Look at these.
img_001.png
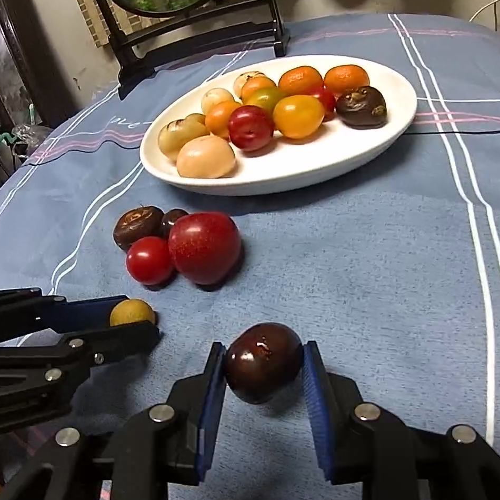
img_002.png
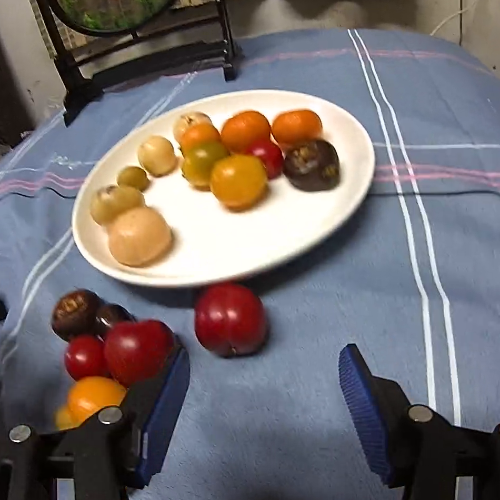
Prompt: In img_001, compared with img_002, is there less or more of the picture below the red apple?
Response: More.

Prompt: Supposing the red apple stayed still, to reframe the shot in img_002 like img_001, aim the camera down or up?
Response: Down.

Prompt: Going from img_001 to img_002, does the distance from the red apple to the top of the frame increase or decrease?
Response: Increase.

